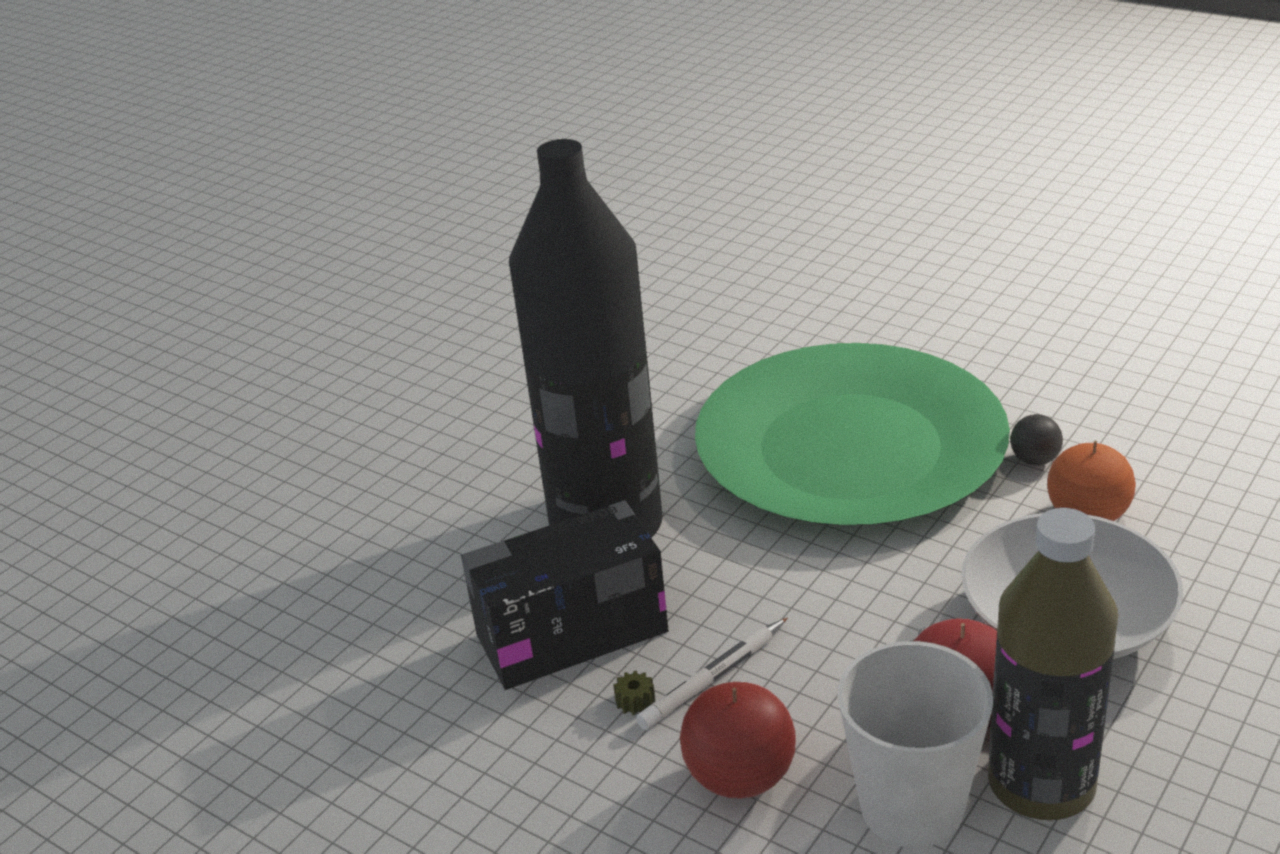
In camera coordinates, the spot at pixel (969, 758) has a depth of 86 cm.
Compared with the bottle @ (584, 346), the spot at pixel (19, 320) is farther from the lens by 48 cm.
The camera's distance to the gear @ (634, 692) comes out to 101 cm.
